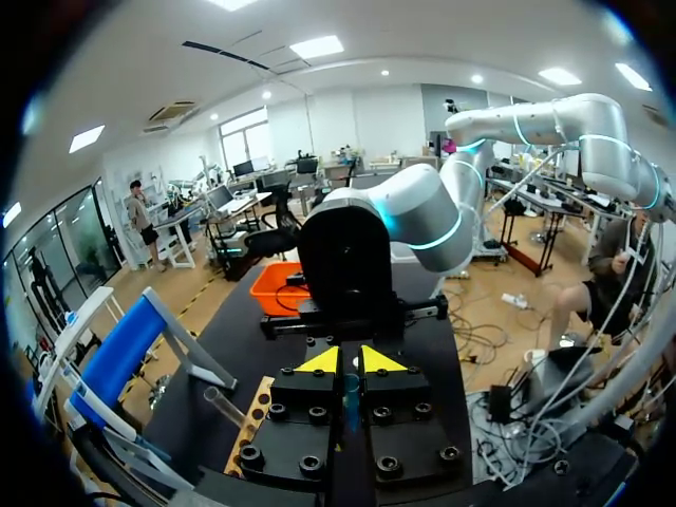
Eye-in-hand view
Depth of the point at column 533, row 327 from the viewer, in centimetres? 119.9 cm
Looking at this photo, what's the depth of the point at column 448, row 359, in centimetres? 41.8 cm
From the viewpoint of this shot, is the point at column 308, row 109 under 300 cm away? No
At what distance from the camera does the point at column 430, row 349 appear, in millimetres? 451 mm
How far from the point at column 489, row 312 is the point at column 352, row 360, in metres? 1.455 m
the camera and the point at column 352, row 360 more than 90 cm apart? No
